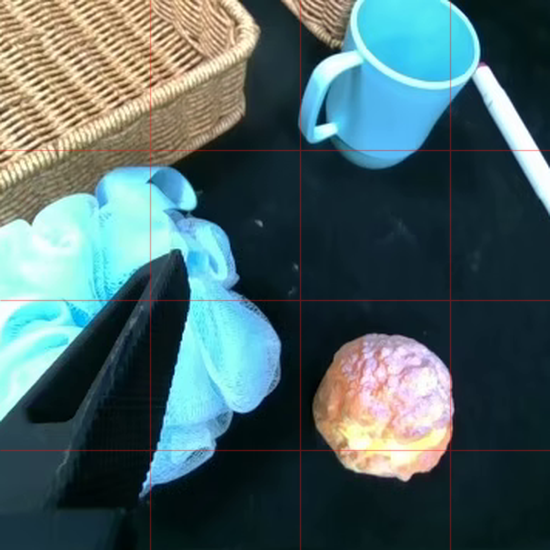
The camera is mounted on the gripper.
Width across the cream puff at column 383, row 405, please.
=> Approx. 73 mm.
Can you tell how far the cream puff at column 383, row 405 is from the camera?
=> Approx. 244 mm.
